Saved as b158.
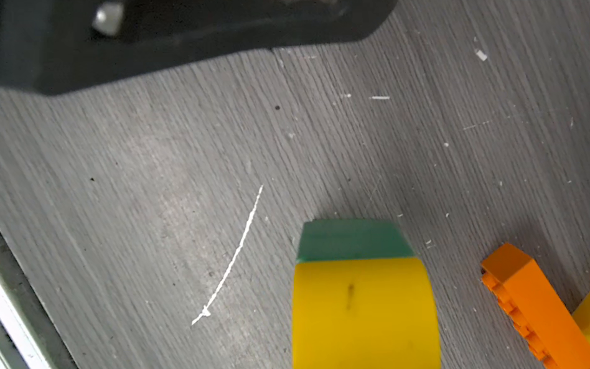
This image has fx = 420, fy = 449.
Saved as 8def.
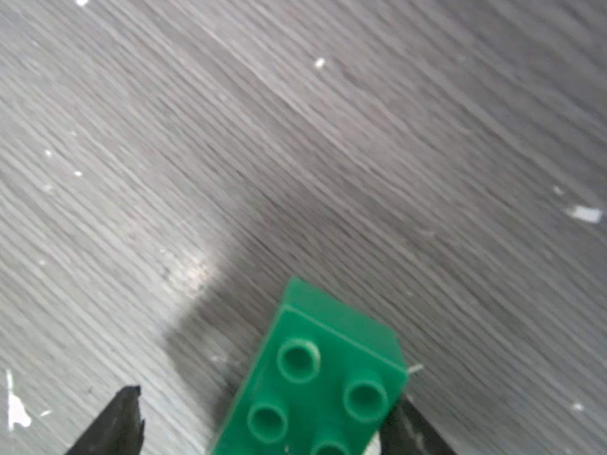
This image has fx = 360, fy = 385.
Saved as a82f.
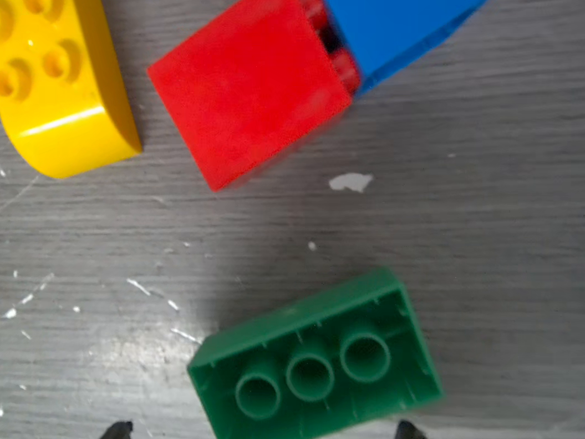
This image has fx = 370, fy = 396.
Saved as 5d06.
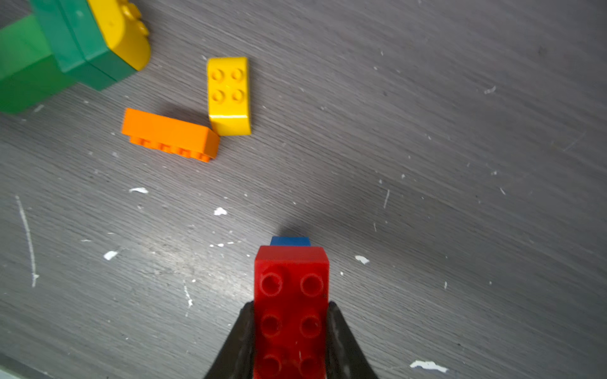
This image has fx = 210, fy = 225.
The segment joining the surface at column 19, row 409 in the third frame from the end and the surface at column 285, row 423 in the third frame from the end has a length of 4.0 in.
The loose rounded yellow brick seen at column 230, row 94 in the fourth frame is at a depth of 6.8 in.
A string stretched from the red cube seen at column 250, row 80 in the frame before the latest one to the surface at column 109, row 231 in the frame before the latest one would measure 2.9 in.
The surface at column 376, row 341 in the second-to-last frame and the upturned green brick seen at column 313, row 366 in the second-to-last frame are 0.8 in apart.
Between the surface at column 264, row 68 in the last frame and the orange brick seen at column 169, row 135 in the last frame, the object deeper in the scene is the surface at column 264, row 68 in the last frame.
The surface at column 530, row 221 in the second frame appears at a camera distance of 3.8 in.
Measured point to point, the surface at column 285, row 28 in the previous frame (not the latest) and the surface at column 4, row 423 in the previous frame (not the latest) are 6.6 in apart.
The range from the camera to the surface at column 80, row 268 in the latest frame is 7.4 in.
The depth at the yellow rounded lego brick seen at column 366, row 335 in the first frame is 3.5 in.
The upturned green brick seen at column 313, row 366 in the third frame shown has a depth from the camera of 4.3 in.
